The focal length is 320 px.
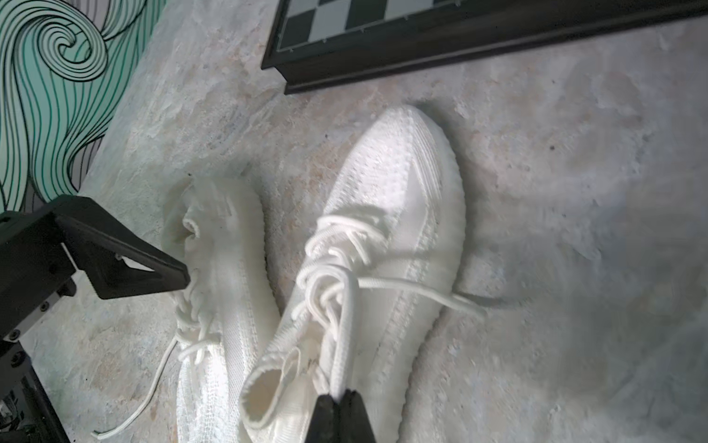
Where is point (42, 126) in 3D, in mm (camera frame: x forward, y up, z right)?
(535, 160, -561)

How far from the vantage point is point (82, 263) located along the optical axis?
0.636 ft

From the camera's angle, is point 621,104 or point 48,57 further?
point 48,57

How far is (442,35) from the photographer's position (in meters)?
0.235

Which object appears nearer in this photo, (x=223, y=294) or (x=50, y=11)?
(x=223, y=294)

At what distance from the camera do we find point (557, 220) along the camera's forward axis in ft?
0.602

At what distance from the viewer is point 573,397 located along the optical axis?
0.526 feet

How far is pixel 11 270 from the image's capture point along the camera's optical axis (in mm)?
162

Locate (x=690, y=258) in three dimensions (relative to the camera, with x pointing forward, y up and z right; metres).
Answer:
(0.156, -0.016, 0.155)

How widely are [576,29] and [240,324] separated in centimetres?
28.9

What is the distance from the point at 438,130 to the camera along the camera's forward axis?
20.9 cm

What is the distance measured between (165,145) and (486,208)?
0.431 metres

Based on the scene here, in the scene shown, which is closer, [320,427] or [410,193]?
[320,427]

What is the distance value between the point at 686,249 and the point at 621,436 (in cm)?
8.6

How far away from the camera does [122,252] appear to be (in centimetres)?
18.2

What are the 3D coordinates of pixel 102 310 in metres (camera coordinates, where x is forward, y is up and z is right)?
(0.386, -0.108, -0.327)

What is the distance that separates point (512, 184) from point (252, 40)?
0.360 m

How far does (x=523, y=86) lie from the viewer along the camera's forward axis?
212 millimetres

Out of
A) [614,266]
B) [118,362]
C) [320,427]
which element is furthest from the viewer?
[118,362]

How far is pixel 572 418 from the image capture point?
158mm

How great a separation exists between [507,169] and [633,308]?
0.090 meters

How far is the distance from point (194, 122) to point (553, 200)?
1.355ft

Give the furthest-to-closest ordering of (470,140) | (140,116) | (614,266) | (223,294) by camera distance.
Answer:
(140,116), (223,294), (470,140), (614,266)
